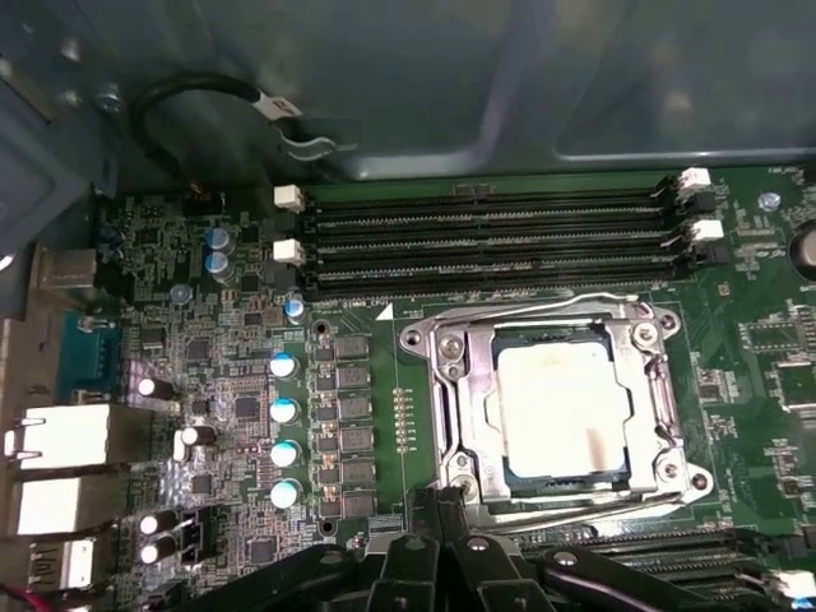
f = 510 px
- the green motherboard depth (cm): 17.7
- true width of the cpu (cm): 4.9
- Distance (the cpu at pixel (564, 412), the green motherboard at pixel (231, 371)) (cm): 11.5
